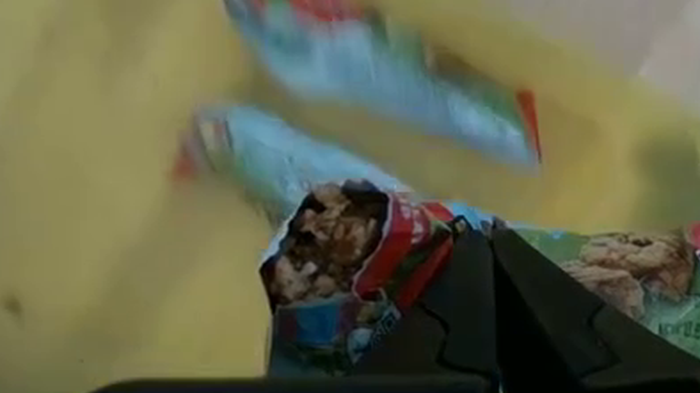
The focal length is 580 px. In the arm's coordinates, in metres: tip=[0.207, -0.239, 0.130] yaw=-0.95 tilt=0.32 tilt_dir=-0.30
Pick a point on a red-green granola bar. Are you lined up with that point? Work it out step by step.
Red-green granola bar: pixel (640, 280)
Where the gripper would land: (368, 142)
Gap right in the picture ≈ 0.036 m
Gap up in the picture ≈ -0.011 m
Picture right, in the arm's axes = (cos(yaw), sin(yaw)) = (cos(-0.95), sin(-0.95)) = (0.582, -0.813)
Picture up, in the arm's axes = (-sin(yaw), cos(yaw)) = (0.813, 0.582)
Move = gap right × picture right + gap up × picture up = 0.036 × (0.582, -0.813) + (-0.011) × (0.813, 0.582) = (0.012, -0.036) m
Goal = tip + move = (0.207, -0.239) + (0.012, -0.036) = (0.219, -0.275) m
Length of the move = √(0.012² + (-0.036)²) = 0.038 m
Lined up (within 0.02 m)? 0.038 ≥ 0.02, so no
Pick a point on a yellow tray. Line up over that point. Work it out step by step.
Yellow tray: pixel (16, 178)
Where the gripper would land: (368, 142)
Gap right in the picture ≈ -0.140 m
Gap up in the picture ≈ -0.010 m
Picture right, in the arm's axes = (cos(yaw), sin(yaw)) = (cos(-0.95), sin(-0.95)) = (0.582, -0.813)
Picture up, in the arm's axes = (-sin(yaw), cos(yaw)) = (0.813, 0.582)
Move = gap right × picture right + gap up × picture up = -0.140 × (0.582, -0.813) + (-0.010) × (0.813, 0.582) = (-0.090, 0.108) m
Goal = tip + move = (0.207, -0.239) + (-0.090, 0.108) = (0.117, -0.131) m
Length of the move = √((-0.090)² + 0.108²) = 0.141 m
Lined up before moving (within 0.02 m)? 0.141 ≥ 0.02, so no
